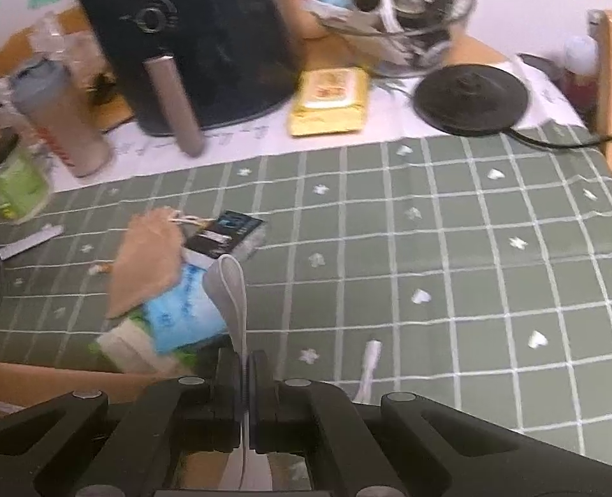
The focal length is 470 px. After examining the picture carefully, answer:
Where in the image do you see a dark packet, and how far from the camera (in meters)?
(227, 234), 0.460 meters

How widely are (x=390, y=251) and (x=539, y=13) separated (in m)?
0.689

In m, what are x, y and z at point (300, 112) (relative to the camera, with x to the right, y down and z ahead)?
(-0.004, -0.165, 0.567)

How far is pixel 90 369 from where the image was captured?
16.96 inches

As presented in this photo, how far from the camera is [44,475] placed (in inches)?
2.17

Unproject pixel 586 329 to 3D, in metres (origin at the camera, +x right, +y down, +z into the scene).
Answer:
(0.239, 0.067, 0.349)

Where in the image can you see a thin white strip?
[233,301]

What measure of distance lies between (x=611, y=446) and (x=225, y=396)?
0.334m

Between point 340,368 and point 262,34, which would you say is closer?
point 340,368

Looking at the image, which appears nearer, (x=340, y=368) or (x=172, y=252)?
(x=340, y=368)

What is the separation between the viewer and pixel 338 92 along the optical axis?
1.899ft

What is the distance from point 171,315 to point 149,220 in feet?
0.478

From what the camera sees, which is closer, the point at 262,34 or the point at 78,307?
the point at 78,307

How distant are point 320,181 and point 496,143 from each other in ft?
0.690

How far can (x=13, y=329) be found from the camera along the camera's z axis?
1.600 feet

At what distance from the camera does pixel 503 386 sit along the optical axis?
0.340 metres

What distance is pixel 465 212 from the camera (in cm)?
45.7

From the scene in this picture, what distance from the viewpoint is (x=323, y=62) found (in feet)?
2.321

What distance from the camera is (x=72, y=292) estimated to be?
0.505 meters
